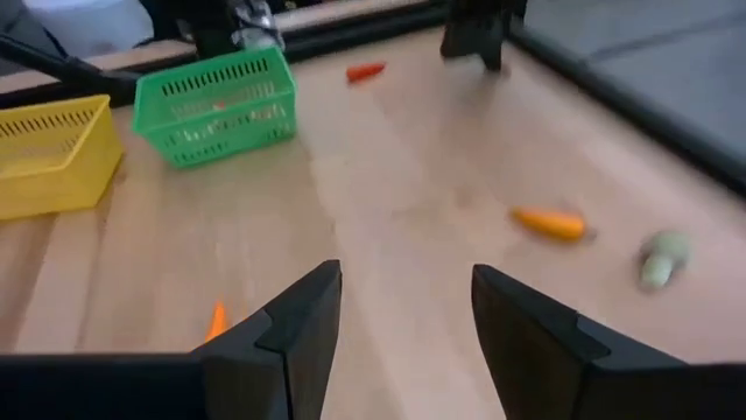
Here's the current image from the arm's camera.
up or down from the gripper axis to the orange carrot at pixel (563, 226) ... down
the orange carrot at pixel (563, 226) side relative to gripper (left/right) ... right
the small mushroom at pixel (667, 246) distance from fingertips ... 0.220m
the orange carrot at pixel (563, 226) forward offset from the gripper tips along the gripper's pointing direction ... 0.157m
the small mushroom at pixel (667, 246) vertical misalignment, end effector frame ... down 0.049m
